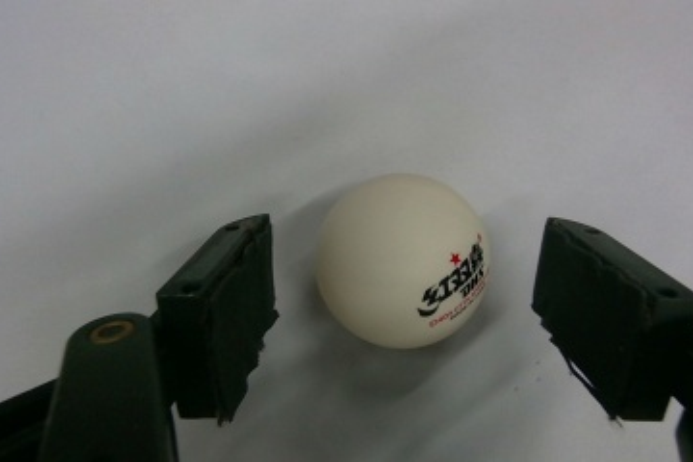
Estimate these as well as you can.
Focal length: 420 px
the white table tennis ball at x=403, y=258, width
Report lengths in cm. Leave out the unit.

3

